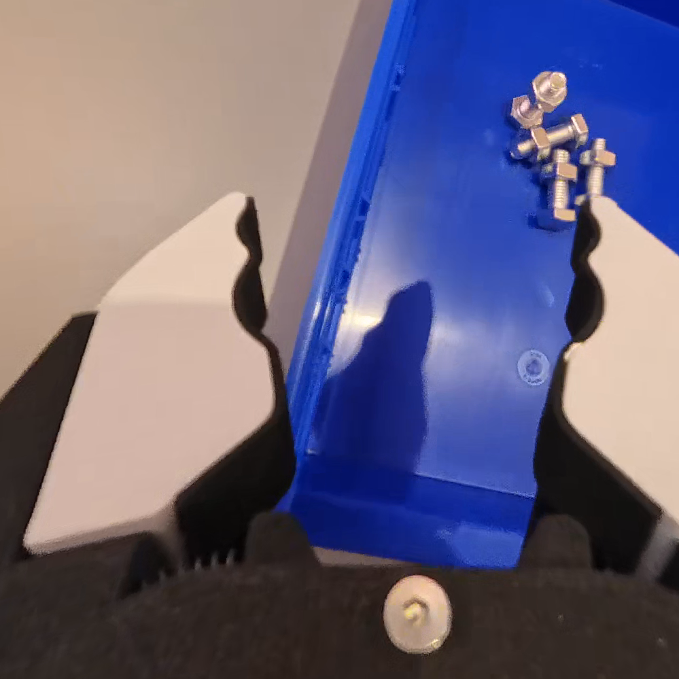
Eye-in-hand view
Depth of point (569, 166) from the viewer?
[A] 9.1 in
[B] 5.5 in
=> A
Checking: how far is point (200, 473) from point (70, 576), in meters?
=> 0.015 m
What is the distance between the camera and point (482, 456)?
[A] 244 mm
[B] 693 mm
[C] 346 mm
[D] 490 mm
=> A
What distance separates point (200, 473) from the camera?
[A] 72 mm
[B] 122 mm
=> A
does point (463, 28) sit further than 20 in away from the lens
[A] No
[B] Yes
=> A
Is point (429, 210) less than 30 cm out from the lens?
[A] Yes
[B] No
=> A
